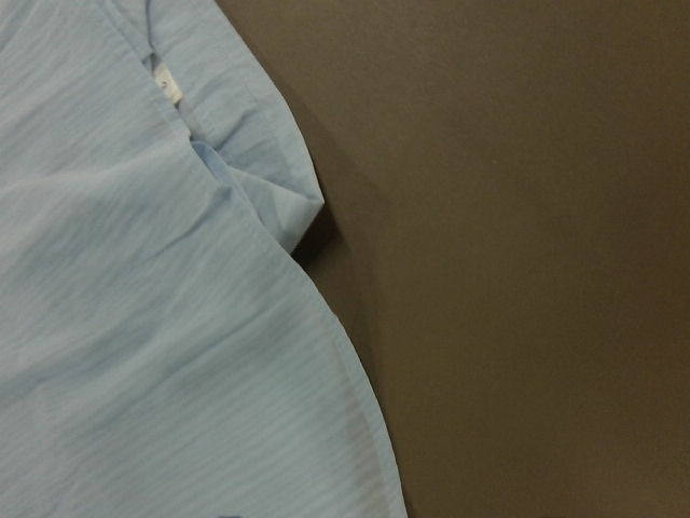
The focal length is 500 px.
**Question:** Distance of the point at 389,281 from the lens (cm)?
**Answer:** 22.3 cm.

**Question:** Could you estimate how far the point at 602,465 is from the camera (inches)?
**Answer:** 7.7 in.

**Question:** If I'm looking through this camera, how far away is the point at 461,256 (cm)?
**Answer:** 21.6 cm.

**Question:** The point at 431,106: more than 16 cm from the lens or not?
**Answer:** Yep.

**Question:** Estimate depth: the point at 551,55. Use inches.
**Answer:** 8.5 in.

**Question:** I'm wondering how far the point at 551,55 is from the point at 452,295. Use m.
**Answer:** 0.112 m.

